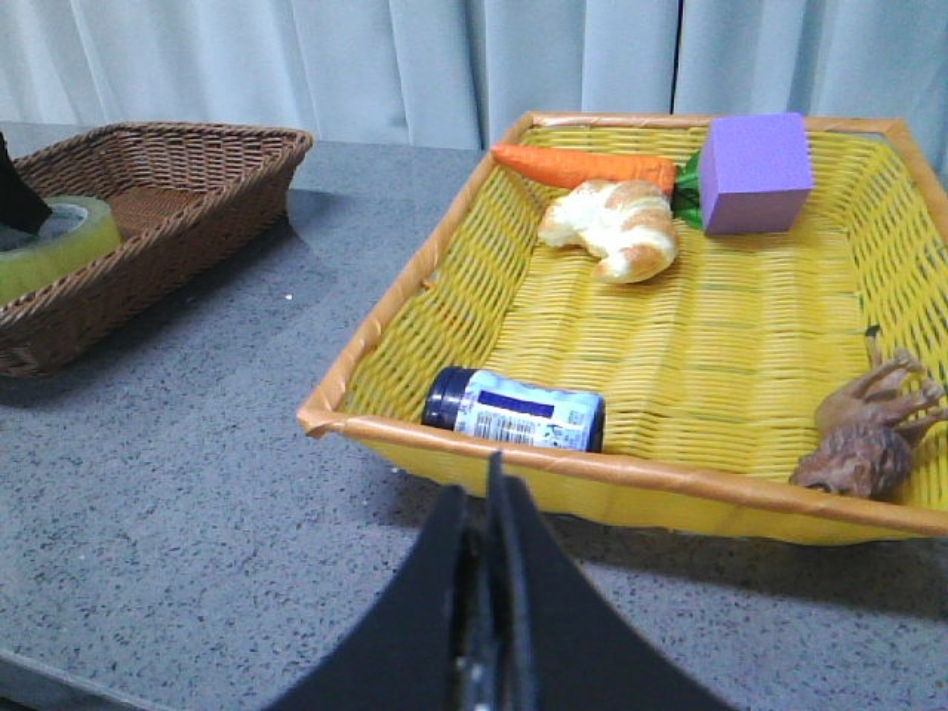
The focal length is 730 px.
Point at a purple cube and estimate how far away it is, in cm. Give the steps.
Pixel: (756, 174)
Edges: (753, 116), (758, 231)
Size in pixels = sqrt((758 - 753)**2 + (231 - 116)**2) = 115 px
Actual size ~ 7.8 cm
Depth = focal length * actual size / size in pixels = 730 * 7.8 / 115 = 49.5 cm
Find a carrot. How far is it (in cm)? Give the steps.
Pixel: (551, 166)
Edges: (500, 163), (674, 177)
Size in pixels = sqrt((674 - 500)**2 + (177 - 163)**2) = 175 px
Actual size ~ 12.9 cm
Depth = focal length * actual size / size in pixels = 730 * 12.9 / 175 = 53.8 cm
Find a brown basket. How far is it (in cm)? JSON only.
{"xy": [202, 181], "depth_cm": 68.5}
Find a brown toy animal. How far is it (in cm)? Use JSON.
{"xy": [861, 459], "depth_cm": 29.4}
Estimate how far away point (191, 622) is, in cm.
30.3
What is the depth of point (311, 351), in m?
0.470
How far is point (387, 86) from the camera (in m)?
0.782
